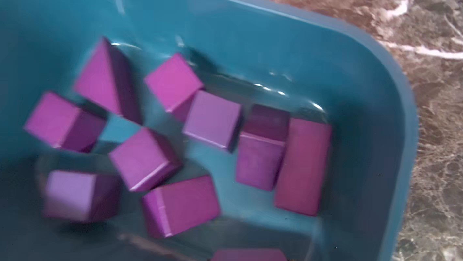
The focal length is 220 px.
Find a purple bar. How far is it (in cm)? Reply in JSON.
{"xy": [301, 177], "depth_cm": 14.7}
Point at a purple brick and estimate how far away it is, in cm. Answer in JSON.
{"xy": [264, 132], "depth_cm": 14.3}
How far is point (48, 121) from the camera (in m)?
0.150
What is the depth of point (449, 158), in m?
0.159
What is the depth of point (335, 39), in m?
0.114
